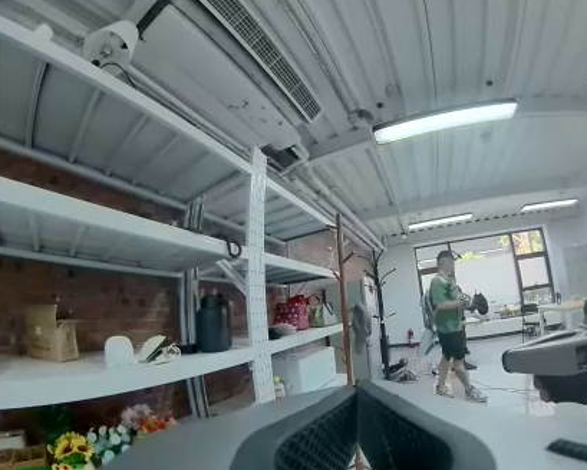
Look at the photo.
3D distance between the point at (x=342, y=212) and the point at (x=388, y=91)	1.71 m
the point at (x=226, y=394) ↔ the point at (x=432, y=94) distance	2.90 m
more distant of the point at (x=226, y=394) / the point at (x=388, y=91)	the point at (x=388, y=91)
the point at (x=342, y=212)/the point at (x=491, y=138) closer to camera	the point at (x=491, y=138)
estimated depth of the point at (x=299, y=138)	1.87 m
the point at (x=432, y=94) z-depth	1.57 m
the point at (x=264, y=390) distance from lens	0.79 m
